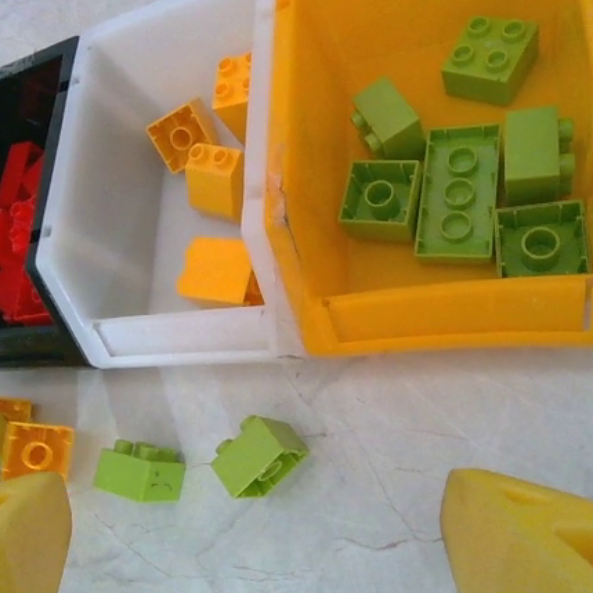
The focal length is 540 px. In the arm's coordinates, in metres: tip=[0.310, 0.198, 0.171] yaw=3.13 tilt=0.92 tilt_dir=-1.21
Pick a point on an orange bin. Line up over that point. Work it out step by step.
Orange bin: at (364, 22)
Where the gripper would land: (421, 504)
Offset right in the image ≈ 0.008 m, ignoring height (the point only appears left of the landing spot because of the viewpoint)
Offset up in the image ≈ 0.220 m
Image right, in the arm's axes = (cos(yaw), sin(yaw)) = (cos(3.13), sin(3.13)) = (-1.000, 0.012)
Image up, in the arm's axes = (-sin(yaw), cos(yaw)) = (-0.012, -1.000)
Move = offset right × image right + offset up × image up = 0.008 × (-1.000, 0.012) + 0.220 × (-0.012, -1.000) = (-0.011, -0.220) m
New position = tip + move = (0.310, 0.198) + (-0.011, -0.220) = (0.299, -0.022) m
Length of the move = √((-0.011)² + (-0.220)²) = 0.220 m
Lined up before moving (within 0.02 m)? 0.220 ≥ 0.02, so no
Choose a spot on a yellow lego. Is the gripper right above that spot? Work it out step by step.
Yellow lego: at (213, 169)
Where the gripper would land: (421, 504)
Offset right in the image ≈ -0.080 m
Offset up in the image ≈ 0.167 m
Image right, in the arm's axes = (cos(yaw), sin(yaw)) = (cos(3.13), sin(3.13)) = (-1.000, 0.012)
Image up, in the arm's axes = (-sin(yaw), cos(yaw)) = (-0.012, -1.000)
Move = offset right × image right + offset up × image up = -0.080 × (-1.000, 0.012) + 0.167 × (-0.012, -1.000) = (0.078, -0.168) m
New position = tip + move = (0.310, 0.198) + (0.078, -0.168) = (0.388, 0.030) m
Length of the move = √(0.078² + (-0.168)²) = 0.185 m
Lined up (within 0.02 m)? 0.185 ≥ 0.02, so no
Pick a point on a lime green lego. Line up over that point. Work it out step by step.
Lime green lego: at (492, 58)
Where the gripper would land: (421, 504)
Offset right in the image ≈ 0.060 m
Offset up in the image ≈ 0.187 m
Image right, in the arm's axes = (cos(yaw), sin(yaw)) = (cos(3.13), sin(3.13)) = (-1.000, 0.012)
Image up, in the arm's axes = (-sin(yaw), cos(yaw)) = (-0.012, -1.000)
Move = offset right × image right + offset up × image up = 0.060 × (-1.000, 0.012) + 0.187 × (-0.012, -1.000) = (-0.062, -0.186) m
New position = tip + move = (0.310, 0.198) + (-0.062, -0.186) = (0.248, 0.012) m
Length of the move = √((-0.062)² + (-0.186)²) = 0.196 m
Lined up before moving (within 0.02 m)? 0.196 ≥ 0.02, so no
